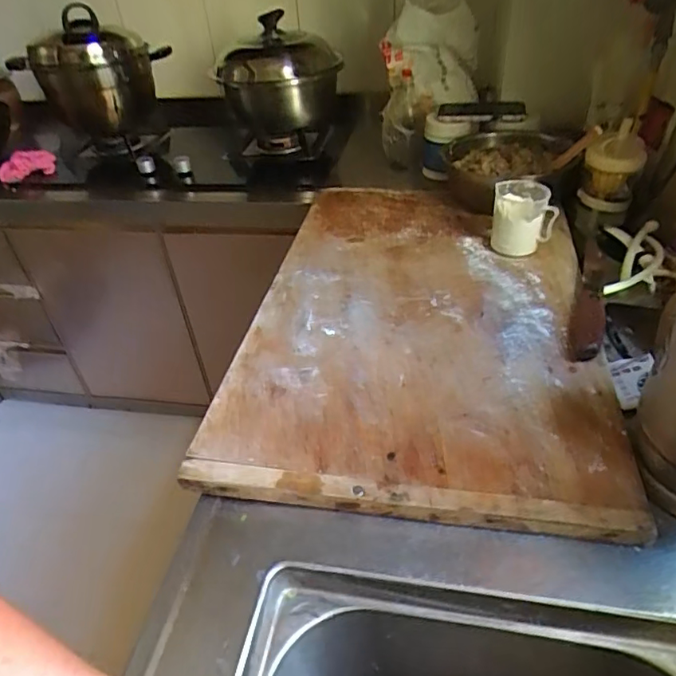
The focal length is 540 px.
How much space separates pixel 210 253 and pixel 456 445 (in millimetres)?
841

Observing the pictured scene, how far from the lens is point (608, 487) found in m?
0.496

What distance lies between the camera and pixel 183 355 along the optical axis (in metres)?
1.493

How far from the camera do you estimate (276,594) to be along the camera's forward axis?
482 mm

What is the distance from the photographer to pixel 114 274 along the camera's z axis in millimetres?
1332

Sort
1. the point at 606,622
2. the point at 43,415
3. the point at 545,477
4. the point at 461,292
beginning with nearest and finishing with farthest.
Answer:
the point at 606,622 → the point at 545,477 → the point at 461,292 → the point at 43,415

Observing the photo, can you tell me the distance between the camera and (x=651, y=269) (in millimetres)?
683

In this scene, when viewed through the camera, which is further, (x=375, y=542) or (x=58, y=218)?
(x=58, y=218)

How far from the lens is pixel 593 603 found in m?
0.443

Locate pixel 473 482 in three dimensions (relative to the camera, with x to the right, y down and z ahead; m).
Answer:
(0.128, 0.136, 0.509)

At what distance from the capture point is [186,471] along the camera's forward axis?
541 mm

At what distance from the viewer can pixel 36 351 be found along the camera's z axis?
4.974 feet

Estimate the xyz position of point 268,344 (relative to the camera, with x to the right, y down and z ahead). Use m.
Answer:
(-0.088, 0.009, 0.682)

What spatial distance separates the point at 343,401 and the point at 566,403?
234 millimetres

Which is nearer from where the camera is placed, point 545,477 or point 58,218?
point 545,477

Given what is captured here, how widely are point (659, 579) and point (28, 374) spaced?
164.4cm

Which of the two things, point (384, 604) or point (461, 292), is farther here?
point (461, 292)

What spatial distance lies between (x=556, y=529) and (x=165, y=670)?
345mm

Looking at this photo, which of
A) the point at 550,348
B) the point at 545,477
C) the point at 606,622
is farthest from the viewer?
the point at 550,348

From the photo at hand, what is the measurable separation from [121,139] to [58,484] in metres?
1.118

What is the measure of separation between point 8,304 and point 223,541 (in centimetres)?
119.2

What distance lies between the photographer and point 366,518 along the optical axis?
20.67 inches

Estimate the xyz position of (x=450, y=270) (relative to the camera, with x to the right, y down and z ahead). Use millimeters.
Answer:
(161, -96, 772)
